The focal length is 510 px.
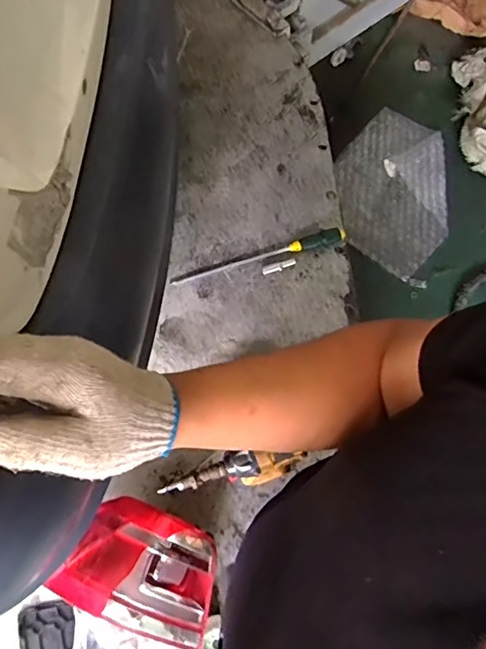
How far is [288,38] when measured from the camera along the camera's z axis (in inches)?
54.41

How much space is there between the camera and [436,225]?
1788mm

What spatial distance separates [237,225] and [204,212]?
89 mm

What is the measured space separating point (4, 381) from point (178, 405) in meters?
0.117

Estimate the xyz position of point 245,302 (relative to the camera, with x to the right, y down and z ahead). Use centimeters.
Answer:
(0.3, -5.2, 113.0)

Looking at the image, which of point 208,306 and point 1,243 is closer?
point 1,243

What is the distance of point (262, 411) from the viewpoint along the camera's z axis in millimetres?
398

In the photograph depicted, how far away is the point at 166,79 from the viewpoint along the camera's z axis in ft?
2.023

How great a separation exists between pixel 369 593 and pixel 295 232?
3.233 feet

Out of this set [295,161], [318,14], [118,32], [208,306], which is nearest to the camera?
[118,32]

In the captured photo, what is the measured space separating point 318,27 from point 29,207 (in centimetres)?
147.3

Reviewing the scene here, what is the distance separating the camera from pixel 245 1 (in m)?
1.422

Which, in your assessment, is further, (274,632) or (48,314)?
(48,314)

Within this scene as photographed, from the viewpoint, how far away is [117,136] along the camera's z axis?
0.542 metres

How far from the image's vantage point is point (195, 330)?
1100 millimetres

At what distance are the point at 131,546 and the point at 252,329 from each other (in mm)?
475

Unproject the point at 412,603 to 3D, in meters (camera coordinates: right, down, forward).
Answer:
(0.075, 0.124, 0.245)

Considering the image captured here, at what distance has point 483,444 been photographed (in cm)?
26.6

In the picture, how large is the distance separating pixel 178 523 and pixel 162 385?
617 mm

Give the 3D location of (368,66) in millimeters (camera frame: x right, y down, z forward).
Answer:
(503, -1038, 2002)

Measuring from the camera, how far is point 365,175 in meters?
1.833

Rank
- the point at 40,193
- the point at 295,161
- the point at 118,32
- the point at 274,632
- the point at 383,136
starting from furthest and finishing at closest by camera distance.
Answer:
1. the point at 383,136
2. the point at 295,161
3. the point at 118,32
4. the point at 40,193
5. the point at 274,632

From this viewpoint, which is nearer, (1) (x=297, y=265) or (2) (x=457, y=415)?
(2) (x=457, y=415)
